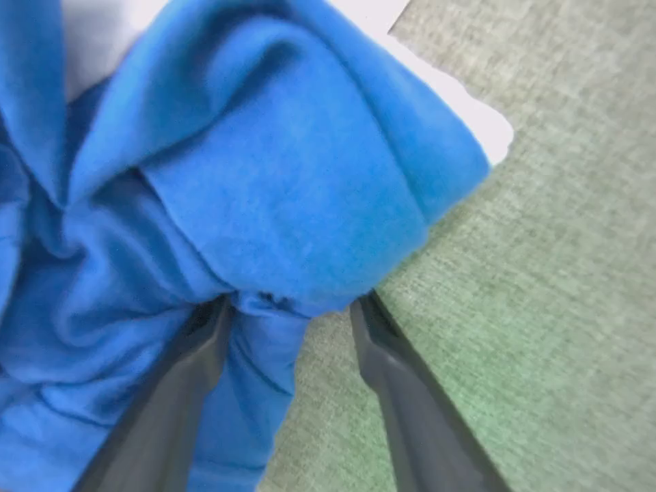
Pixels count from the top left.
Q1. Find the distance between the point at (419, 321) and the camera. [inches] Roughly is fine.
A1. about 4 inches

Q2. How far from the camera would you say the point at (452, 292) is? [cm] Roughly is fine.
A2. about 9 centimetres

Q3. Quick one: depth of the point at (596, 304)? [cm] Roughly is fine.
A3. about 9 centimetres

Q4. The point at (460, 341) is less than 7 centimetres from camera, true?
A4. nope

